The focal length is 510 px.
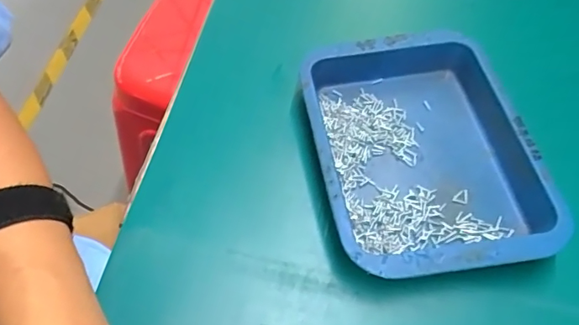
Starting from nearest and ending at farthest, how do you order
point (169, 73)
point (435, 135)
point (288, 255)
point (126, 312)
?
point (126, 312), point (288, 255), point (435, 135), point (169, 73)

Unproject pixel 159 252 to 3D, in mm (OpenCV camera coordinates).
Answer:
(-74, 51, 283)

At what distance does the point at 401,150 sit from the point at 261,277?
0.116 meters

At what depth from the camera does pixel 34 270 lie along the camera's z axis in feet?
0.751

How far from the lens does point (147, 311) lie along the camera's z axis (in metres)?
0.263

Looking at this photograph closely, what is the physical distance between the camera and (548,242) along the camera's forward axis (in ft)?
0.882

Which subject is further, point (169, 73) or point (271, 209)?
point (169, 73)

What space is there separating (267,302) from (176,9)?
596 millimetres

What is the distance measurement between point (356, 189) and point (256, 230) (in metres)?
0.063

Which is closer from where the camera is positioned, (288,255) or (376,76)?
(288,255)

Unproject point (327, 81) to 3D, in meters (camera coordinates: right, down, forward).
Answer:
(0.025, -0.054, 0.344)

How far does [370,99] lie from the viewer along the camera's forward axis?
33.8 centimetres

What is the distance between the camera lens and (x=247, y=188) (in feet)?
1.036

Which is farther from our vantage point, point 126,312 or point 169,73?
point 169,73

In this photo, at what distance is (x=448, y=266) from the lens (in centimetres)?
26.3

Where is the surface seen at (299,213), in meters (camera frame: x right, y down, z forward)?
(0.006, 0.030, 0.304)

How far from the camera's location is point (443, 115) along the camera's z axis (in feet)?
1.105

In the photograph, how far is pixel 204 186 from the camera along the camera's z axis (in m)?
0.316

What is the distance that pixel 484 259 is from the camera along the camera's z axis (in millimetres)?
266

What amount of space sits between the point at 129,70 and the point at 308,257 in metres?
0.510

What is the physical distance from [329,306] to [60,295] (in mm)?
137

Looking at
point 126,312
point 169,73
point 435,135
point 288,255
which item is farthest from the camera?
point 169,73
